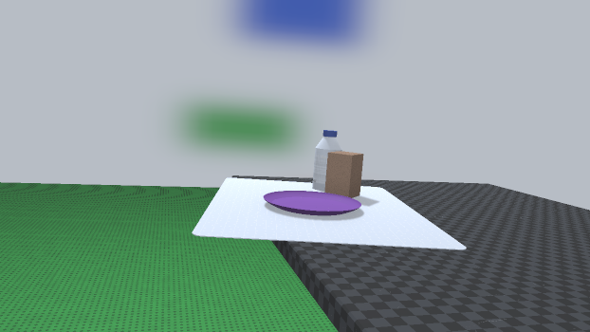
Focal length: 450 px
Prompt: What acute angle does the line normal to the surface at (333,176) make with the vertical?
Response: 90 deg

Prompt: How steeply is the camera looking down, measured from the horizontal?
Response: 7 deg

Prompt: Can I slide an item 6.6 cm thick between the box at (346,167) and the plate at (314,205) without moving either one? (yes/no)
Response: no

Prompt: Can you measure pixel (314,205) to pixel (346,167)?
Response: 13.1 cm

